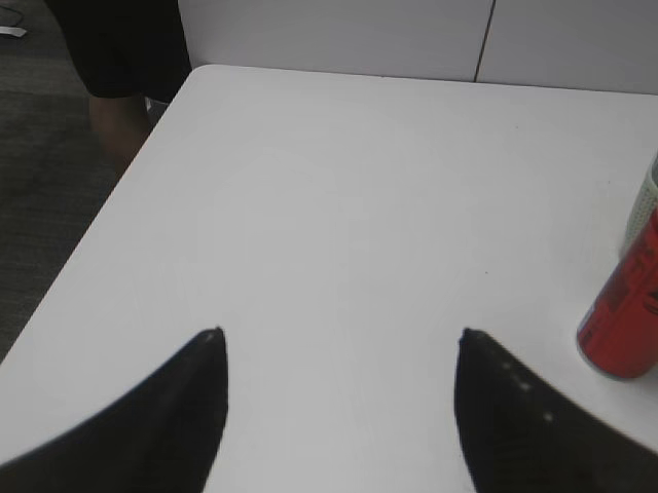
### Is the gripper going to be short of the cola at <625, 308> even after moving 30 cm in the direction it points?
No

### How far do the fingertips need to slide left or right to match up with the cola at <625, 308> (centimeters)?
Just about 19.0 cm to the right.

